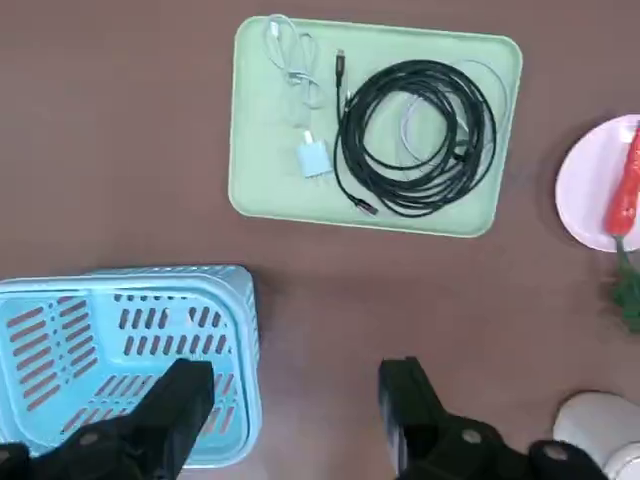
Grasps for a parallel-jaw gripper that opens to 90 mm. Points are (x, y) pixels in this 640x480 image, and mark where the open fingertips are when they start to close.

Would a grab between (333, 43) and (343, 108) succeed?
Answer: Yes

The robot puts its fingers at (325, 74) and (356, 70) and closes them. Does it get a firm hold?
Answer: Yes

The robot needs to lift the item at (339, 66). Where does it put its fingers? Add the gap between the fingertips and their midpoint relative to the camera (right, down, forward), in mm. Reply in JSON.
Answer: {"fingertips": [[328, 76], [351, 77]], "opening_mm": 30, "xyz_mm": [23, -222, 511]}

